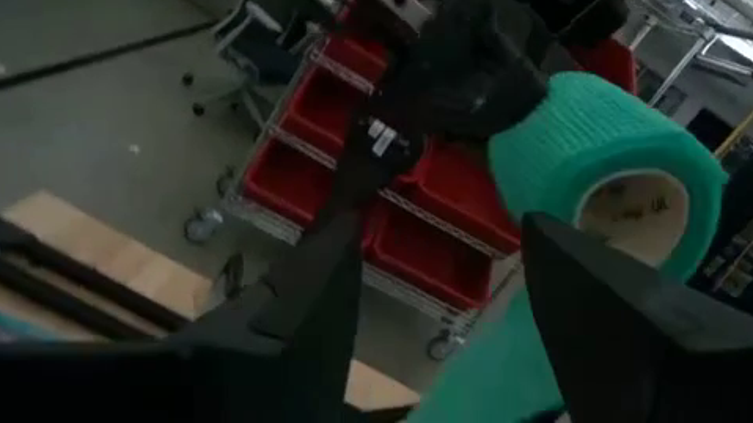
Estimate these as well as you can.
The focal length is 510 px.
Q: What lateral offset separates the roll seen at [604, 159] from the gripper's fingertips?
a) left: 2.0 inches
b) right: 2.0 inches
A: b) right: 2.0 inches
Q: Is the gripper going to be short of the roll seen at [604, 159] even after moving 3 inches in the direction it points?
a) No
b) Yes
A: a) No
